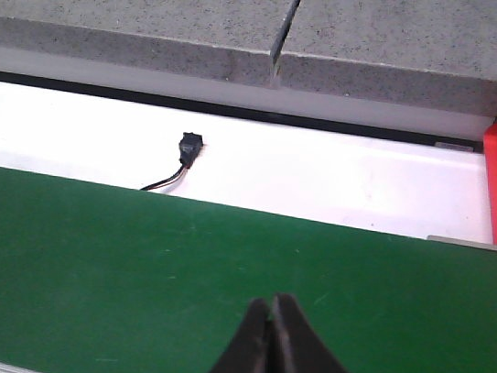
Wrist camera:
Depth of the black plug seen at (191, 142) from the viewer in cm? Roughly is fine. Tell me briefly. Close to 47 cm.
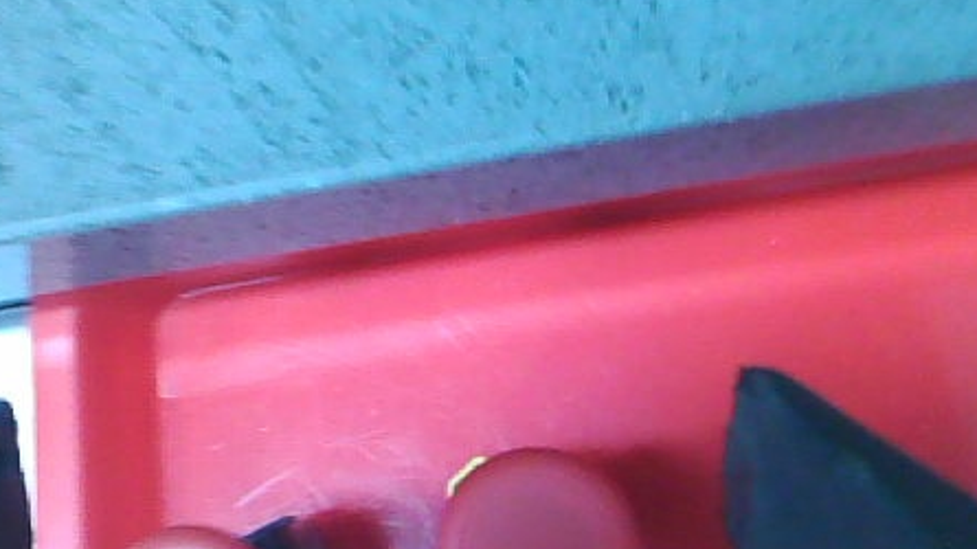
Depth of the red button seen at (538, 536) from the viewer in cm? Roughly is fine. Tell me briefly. Close to 19 cm.
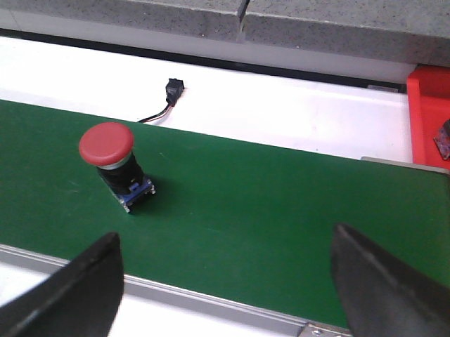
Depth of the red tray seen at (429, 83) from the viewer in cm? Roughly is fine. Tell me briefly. Close to 43 cm.
